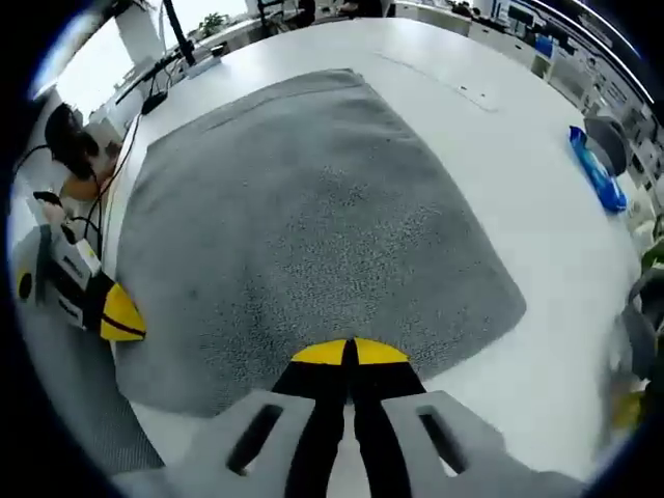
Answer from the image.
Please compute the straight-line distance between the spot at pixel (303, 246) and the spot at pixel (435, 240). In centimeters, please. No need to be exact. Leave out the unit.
9
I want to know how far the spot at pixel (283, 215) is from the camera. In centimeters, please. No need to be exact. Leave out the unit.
16
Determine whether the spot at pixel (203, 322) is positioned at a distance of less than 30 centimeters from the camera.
yes
